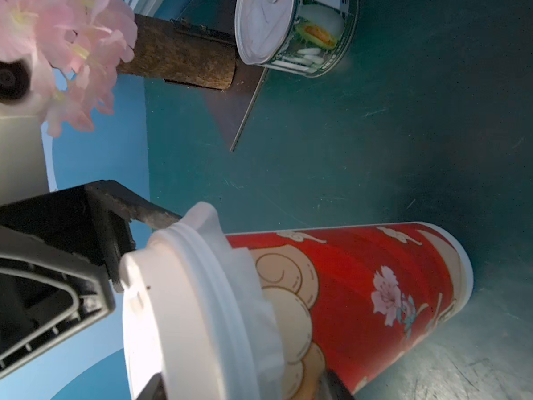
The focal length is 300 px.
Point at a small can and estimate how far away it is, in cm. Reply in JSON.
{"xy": [297, 10], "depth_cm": 20.0}
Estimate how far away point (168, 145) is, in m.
0.597
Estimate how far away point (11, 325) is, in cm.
13.4
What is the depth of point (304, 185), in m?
0.287
